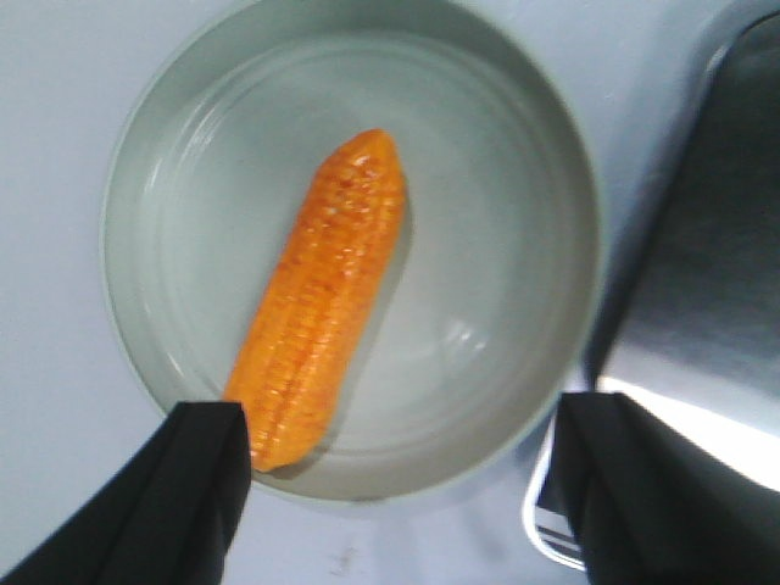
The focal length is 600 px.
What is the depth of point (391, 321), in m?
0.246
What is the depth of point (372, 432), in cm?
25.2
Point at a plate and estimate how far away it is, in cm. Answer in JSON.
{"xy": [500, 232], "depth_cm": 23.1}
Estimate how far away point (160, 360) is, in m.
0.256
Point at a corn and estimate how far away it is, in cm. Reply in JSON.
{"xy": [322, 306], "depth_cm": 21.1}
